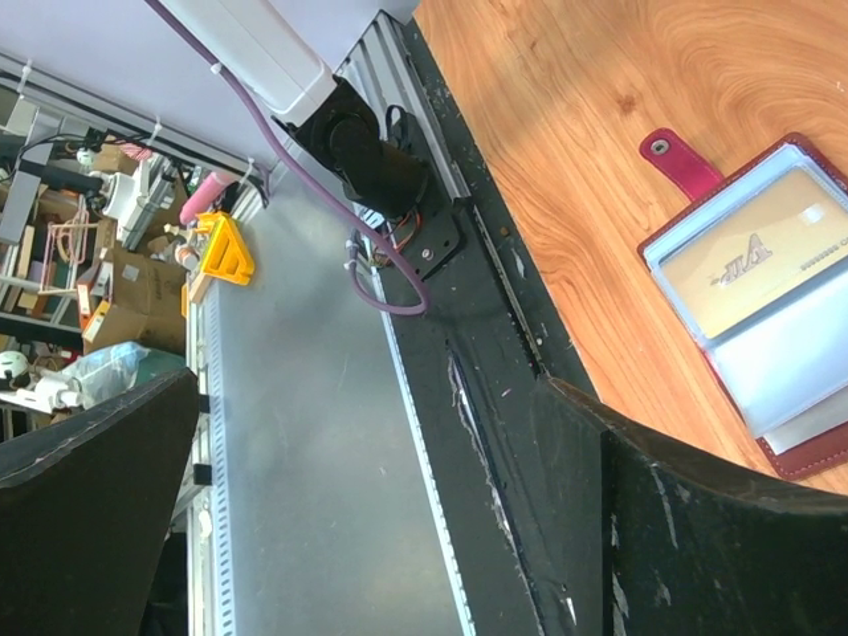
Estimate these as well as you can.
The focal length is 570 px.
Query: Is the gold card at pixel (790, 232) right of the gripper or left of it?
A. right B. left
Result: A. right
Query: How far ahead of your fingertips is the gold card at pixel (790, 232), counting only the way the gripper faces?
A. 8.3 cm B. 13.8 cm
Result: B. 13.8 cm
